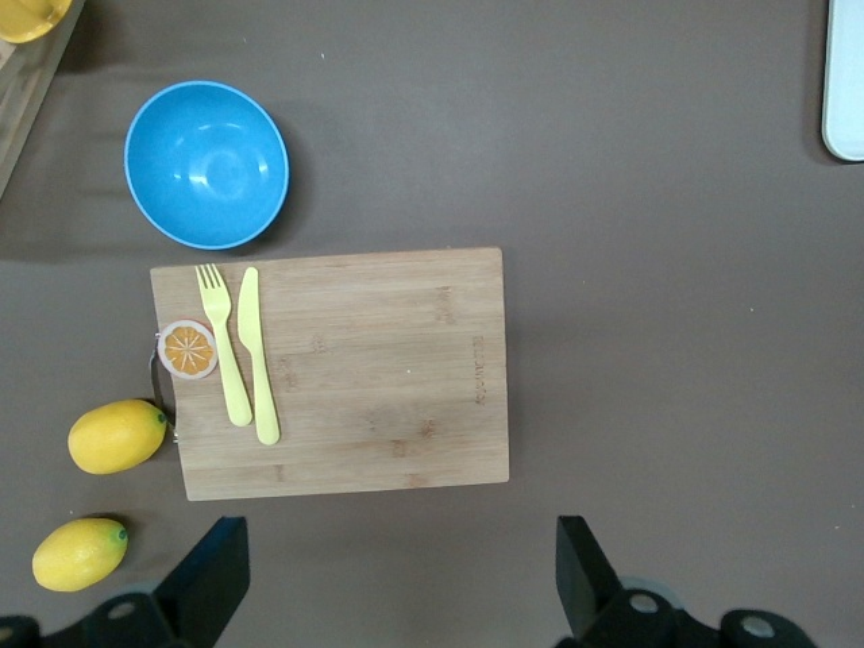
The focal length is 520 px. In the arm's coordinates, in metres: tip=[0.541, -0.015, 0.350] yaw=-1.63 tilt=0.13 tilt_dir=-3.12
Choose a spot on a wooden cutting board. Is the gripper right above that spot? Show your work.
Wooden cutting board: pixel (385, 343)
Where the gripper would land: (421, 316)
Offset right in the image: about -0.035 m
Offset up in the image: about -0.025 m
Image right, in the arm's axes = (cos(yaw), sin(yaw)) = (cos(-1.63), sin(-1.63)) = (-0.059, -0.998)
Image up, in the arm's axes = (-sin(yaw), cos(yaw)) = (0.998, -0.059)
Move = offset right * image right + offset up * image up = -0.035 * (-0.059, -0.998) + (-0.025) * (0.998, -0.059) = (-0.023, 0.036) m
Target = tip + move = (0.541, -0.015) + (-0.023, 0.036) = (0.518, 0.021) m
Distance to move = sqrt((-0.023)^2 + 0.036^2) = 0.043 m
Lined up (within 0.02 m)? 0.043 >= 0.02, so no
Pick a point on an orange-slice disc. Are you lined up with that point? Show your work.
Orange-slice disc: pixel (186, 343)
Where the gripper would land: (421, 316)
Offset right in the image: about -0.222 m
Offset up in the image: about -0.020 m
Image right, in the arm's axes = (cos(yaw), sin(yaw)) = (cos(-1.63), sin(-1.63)) = (-0.059, -0.998)
Image up, in the arm's axes = (-sin(yaw), cos(yaw)) = (0.998, -0.059)
Move = offset right * image right + offset up * image up = -0.222 * (-0.059, -0.998) + (-0.020) * (0.998, -0.059) = (-0.007, 0.223) m
Target = tip + move = (0.541, -0.015) + (-0.007, 0.223) = (0.534, 0.208) m
Distance to move = sqrt((-0.007)^2 + 0.223^2) = 0.223 m
Lined up (within 0.02 m)? 0.223 >= 0.02, so no
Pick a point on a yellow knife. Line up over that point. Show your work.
Yellow knife: pixel (247, 307)
Where the gripper would land: (421, 316)
Offset right in the image: about -0.162 m
Offset up in the image: about 0.013 m
Image right, in the arm's axes = (cos(yaw), sin(yaw)) = (cos(-1.63), sin(-1.63)) = (-0.059, -0.998)
Image up, in the arm's axes = (-sin(yaw), cos(yaw)) = (0.998, -0.059)
Move = offset right * image right + offset up * image up = -0.162 * (-0.059, -0.998) + 0.013 * (0.998, -0.059) = (0.023, 0.161) m
Target = tip + move = (0.541, -0.015) + (0.023, 0.161) = (0.564, 0.146) m
Distance to move = sqrt(0.023^2 + 0.161^2) = 0.163 m
Lined up before the move (within 0.02 m)? 0.163 >= 0.02, so no
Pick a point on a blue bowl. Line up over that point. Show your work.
Blue bowl: pixel (205, 158)
Where the gripper would land: (421, 316)
Offset right in the image: about -0.189 m
Offset up in the image: about 0.148 m
Image right, in the arm's axes = (cos(yaw), sin(yaw)) = (cos(-1.63), sin(-1.63)) = (-0.059, -0.998)
Image up, in the arm's axes = (-sin(yaw), cos(yaw)) = (0.998, -0.059)
Move = offset right * image right + offset up * image up = -0.189 * (-0.059, -0.998) + 0.148 * (0.998, -0.059) = (0.159, 0.180) m
Target = tip + move = (0.541, -0.015) + (0.159, 0.180) = (0.700, 0.165) m
Distance to move = sqrt(0.159^2 + 0.180^2) = 0.240 m
Lined up before the move (within 0.02 m)? 0.240 >= 0.02, so no
